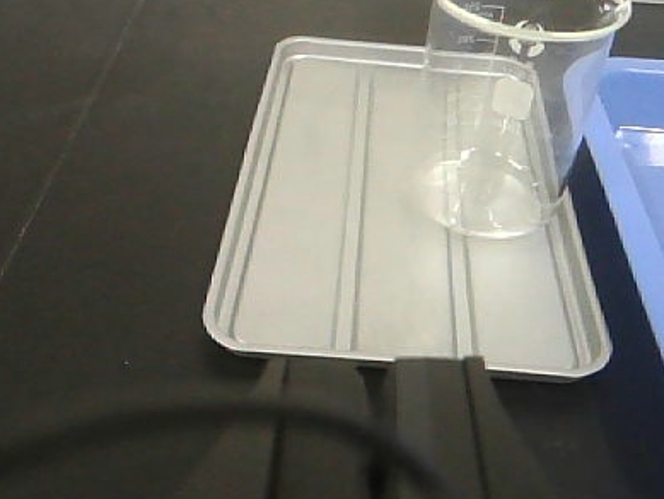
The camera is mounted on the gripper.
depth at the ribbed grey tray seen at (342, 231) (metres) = 0.348
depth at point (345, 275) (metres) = 0.327
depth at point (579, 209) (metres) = 0.370
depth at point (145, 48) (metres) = 0.466
